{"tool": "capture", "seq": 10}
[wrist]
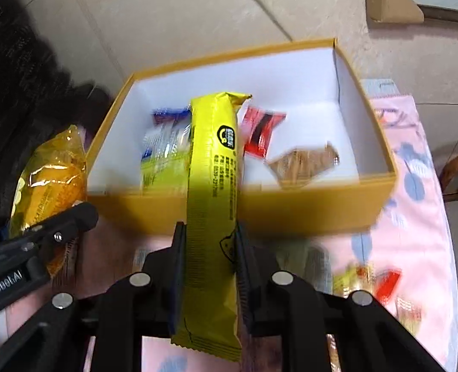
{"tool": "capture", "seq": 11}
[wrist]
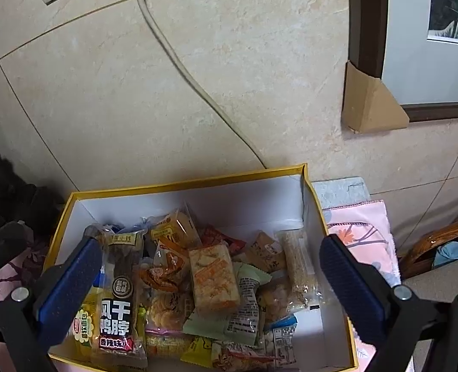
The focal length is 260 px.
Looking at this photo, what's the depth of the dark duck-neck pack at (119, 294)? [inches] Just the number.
9.8

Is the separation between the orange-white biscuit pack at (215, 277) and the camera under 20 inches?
Yes

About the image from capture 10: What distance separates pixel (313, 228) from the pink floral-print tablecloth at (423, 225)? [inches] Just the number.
5.9

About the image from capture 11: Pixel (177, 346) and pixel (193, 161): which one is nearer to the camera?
pixel (177, 346)

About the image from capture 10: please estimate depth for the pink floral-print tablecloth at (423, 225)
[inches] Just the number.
9.9

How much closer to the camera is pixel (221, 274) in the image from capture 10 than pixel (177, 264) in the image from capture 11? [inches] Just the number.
7.8

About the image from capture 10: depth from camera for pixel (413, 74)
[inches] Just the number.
15.1

